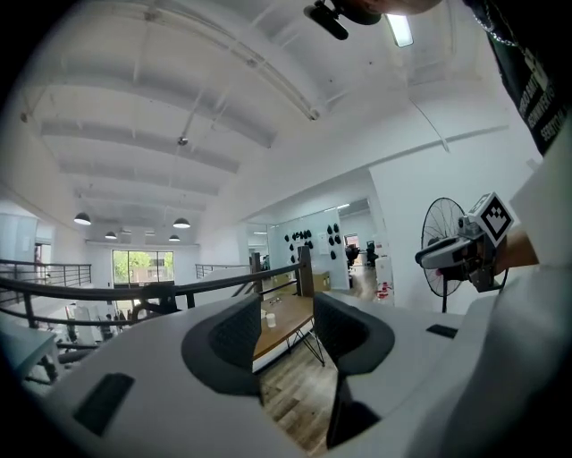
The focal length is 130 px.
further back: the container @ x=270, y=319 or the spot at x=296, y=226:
the spot at x=296, y=226
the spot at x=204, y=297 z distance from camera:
1.99 meters
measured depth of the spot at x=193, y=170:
3.25 meters
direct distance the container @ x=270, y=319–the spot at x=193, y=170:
4.24 meters
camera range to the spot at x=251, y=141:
2.73 meters
